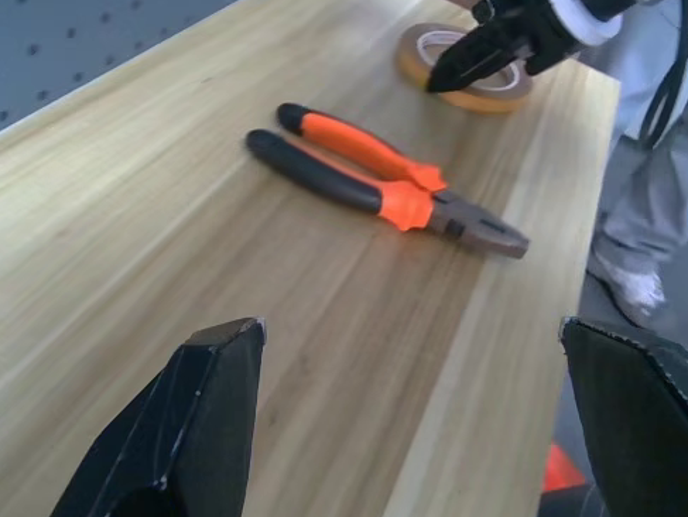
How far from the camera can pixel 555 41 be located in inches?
13.51

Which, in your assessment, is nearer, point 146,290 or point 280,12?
point 146,290

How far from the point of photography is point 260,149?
12.19 inches

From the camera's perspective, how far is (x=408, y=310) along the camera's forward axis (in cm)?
27.2

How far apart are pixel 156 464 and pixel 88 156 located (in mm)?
262

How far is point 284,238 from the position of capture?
0.284m

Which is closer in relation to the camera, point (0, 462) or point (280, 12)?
point (0, 462)

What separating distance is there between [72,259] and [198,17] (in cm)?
25.6

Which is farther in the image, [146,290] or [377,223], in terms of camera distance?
[377,223]

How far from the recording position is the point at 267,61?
38.3cm

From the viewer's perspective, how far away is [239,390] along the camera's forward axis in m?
0.086

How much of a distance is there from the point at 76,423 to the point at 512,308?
208 mm

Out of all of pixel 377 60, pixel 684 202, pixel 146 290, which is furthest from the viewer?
pixel 684 202

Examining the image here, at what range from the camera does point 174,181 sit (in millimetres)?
292

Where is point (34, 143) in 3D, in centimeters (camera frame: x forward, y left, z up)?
(28.6, 15.4, 5.7)

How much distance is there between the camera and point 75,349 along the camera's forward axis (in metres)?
0.220

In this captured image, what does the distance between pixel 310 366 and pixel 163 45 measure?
0.241 meters

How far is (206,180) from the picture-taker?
0.980ft

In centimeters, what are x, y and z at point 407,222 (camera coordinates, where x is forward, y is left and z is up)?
(30.3, -3.5, 1.9)

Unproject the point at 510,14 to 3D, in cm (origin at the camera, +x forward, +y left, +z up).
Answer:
(34.8, -10.4, 15.2)

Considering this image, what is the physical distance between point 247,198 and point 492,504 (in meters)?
0.189

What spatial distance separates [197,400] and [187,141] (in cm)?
26.5

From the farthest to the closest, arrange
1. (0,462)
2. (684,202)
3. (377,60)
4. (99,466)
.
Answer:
(684,202), (377,60), (0,462), (99,466)
